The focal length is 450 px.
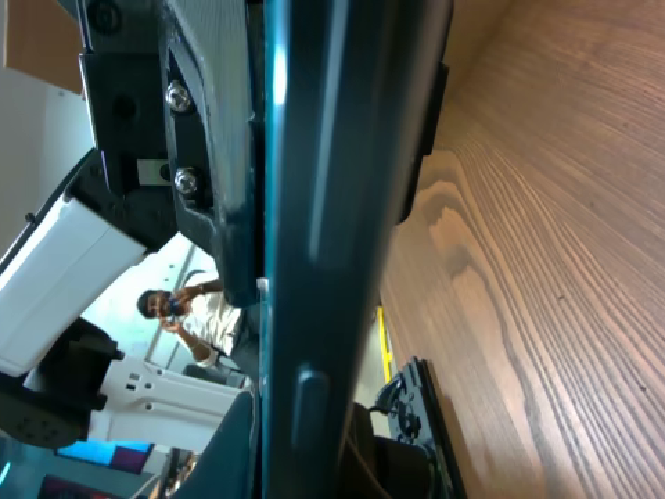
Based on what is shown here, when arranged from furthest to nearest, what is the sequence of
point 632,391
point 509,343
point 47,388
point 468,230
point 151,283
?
1. point 151,283
2. point 468,230
3. point 509,343
4. point 632,391
5. point 47,388

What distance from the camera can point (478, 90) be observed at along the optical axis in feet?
2.333

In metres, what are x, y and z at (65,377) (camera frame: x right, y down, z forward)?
(-0.216, 0.104, 0.343)

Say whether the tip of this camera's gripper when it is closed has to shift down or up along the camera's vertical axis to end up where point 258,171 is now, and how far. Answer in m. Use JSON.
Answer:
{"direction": "up", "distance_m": 0.045}

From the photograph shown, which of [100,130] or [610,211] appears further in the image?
[610,211]

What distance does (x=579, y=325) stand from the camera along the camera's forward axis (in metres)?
0.412

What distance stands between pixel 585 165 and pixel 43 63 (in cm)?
82.4

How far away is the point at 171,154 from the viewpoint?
109mm

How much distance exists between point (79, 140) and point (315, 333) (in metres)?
2.871

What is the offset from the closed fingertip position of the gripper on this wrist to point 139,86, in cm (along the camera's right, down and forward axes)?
(-4.3, -8.0, 2.5)

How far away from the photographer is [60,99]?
7.573ft

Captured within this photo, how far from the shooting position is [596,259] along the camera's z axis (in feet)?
1.377

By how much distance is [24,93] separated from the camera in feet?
7.405

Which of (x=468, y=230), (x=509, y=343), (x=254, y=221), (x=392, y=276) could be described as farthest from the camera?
(x=392, y=276)

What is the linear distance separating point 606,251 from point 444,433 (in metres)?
0.246

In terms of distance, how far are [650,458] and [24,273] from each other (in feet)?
1.422

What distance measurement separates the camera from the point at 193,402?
392 mm

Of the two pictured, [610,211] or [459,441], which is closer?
[610,211]

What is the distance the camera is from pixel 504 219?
0.548 metres

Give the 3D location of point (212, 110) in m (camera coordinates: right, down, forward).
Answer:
(-0.018, -0.021, 0.066)

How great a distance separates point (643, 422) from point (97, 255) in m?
0.386

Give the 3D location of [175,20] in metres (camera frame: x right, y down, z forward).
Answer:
(-0.030, -0.043, 0.081)

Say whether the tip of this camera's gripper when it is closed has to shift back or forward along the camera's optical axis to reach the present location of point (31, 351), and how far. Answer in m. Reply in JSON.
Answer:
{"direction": "forward", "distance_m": 0.210}

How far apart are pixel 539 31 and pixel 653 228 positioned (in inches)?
14.20

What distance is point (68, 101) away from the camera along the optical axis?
7.624 feet

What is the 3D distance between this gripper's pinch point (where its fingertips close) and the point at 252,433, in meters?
0.023

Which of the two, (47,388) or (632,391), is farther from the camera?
(632,391)
